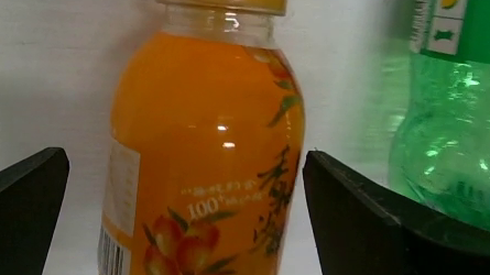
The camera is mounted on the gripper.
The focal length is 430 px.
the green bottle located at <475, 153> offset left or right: 10 centimeters right
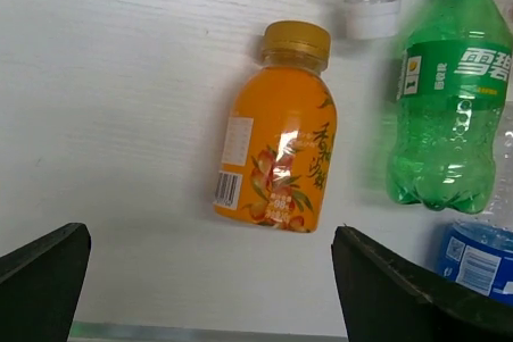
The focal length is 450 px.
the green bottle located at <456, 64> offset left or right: 13 centimeters right
